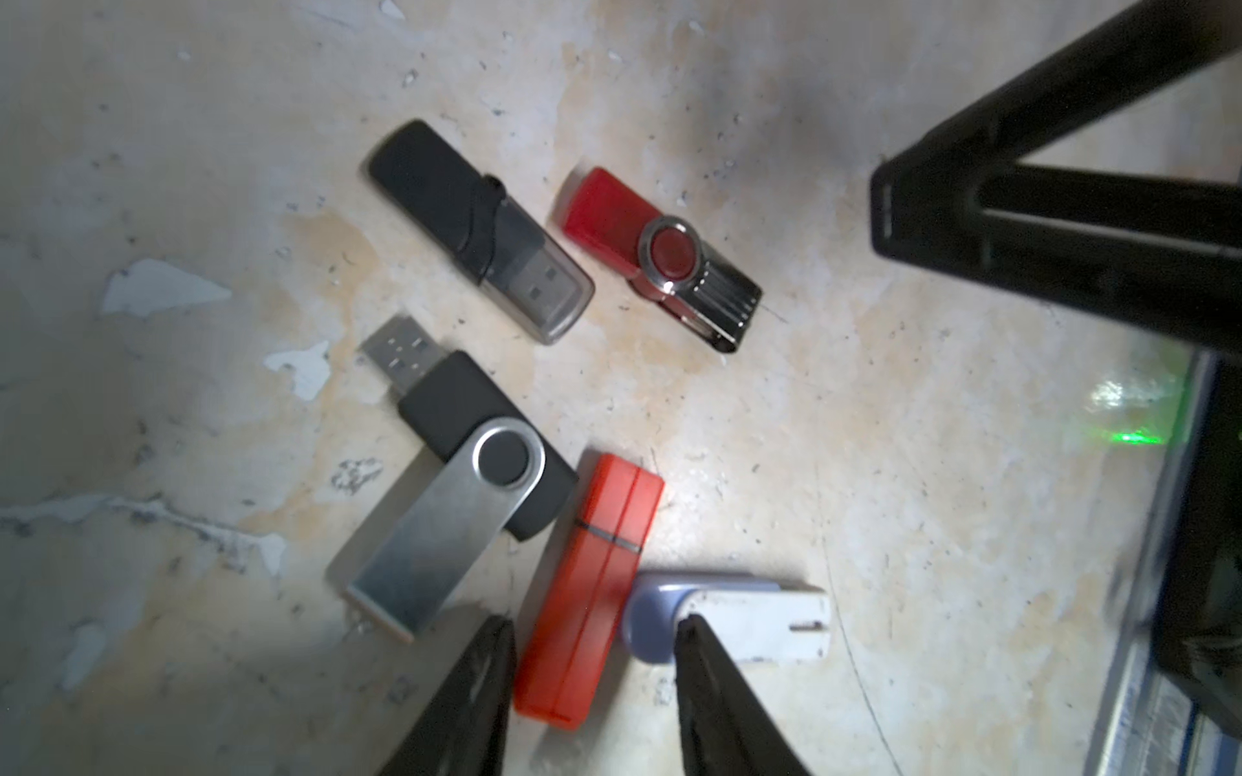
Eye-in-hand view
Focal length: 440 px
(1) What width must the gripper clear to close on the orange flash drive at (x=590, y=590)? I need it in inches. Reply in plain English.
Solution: To fit around the orange flash drive at (x=590, y=590), the fingers should spread 0.6 in.
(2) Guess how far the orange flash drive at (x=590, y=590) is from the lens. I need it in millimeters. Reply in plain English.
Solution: The orange flash drive at (x=590, y=590) sits 91 mm from the camera.
